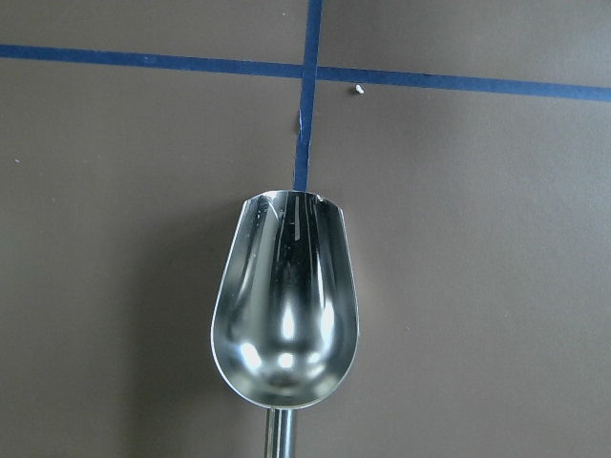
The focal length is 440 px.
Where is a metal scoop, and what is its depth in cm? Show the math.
Position in the image: (285, 305)
Endpoints: (213, 324), (357, 324)
Size in pixels = 357 − 213 = 144 px
Real size ≈ 9.8 cm
Depth = focal length × real size ÷ size in pixels = 440 × 9.8 ÷ 144 = 29.9 cm
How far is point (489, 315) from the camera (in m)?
0.33
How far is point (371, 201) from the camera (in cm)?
33.0
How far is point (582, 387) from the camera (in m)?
0.33
